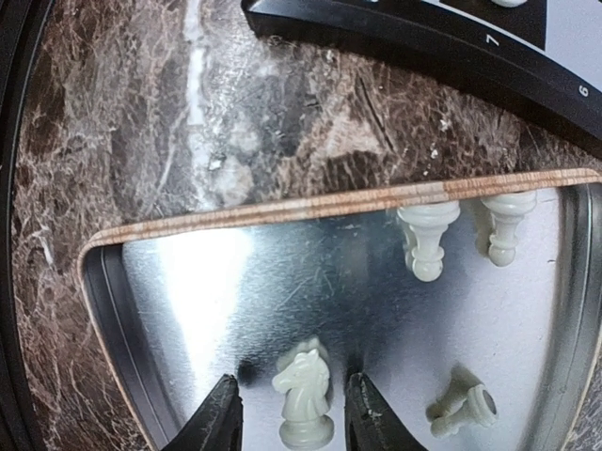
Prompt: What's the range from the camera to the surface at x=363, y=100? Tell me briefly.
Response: The camera is 8.1 cm from the surface at x=363, y=100.

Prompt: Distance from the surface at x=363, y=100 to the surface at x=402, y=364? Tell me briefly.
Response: ~8.0 cm

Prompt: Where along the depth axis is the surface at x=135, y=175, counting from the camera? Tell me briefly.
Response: It's 9.2 cm away.

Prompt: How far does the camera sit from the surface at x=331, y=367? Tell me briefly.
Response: 9.4 cm or so.

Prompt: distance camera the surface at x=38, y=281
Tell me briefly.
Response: Depth: 10.4 cm.

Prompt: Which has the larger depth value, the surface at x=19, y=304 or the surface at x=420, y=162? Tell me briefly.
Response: The surface at x=19, y=304 is further away.

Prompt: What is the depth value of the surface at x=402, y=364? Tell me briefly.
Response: Depth: 9.1 cm.

